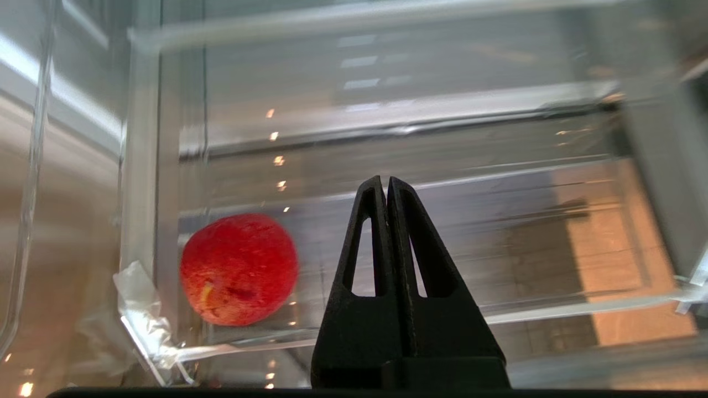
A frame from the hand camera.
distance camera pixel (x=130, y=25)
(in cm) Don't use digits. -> Thirty-five centimetres
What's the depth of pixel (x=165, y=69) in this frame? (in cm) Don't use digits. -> Thirty-four centimetres
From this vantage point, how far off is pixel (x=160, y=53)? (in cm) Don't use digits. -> Thirty-four centimetres
